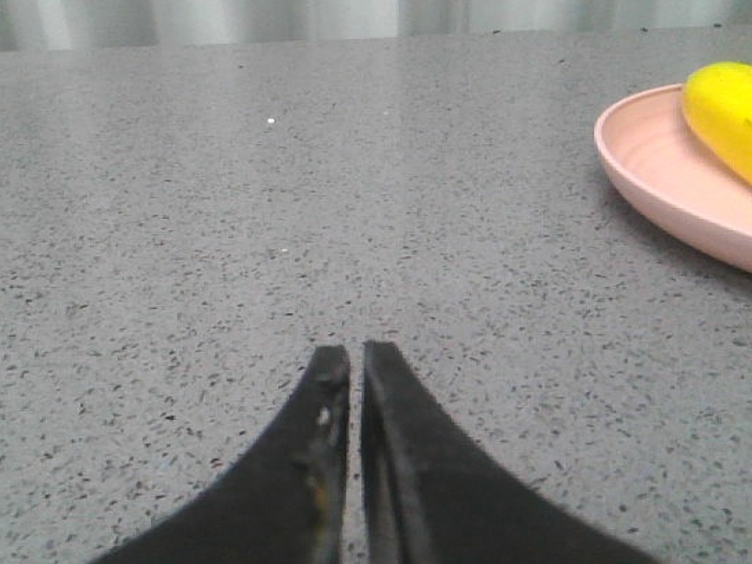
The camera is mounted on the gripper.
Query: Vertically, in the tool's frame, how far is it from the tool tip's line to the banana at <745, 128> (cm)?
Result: You need 1.0 cm up.
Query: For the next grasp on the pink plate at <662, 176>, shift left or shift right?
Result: I'd say right.
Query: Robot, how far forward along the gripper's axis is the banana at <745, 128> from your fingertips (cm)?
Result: Roughly 18.8 cm ahead of the tips.
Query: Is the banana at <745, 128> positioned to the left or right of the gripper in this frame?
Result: right
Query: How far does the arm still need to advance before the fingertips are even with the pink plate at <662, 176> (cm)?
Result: Around 20.7 cm forward.
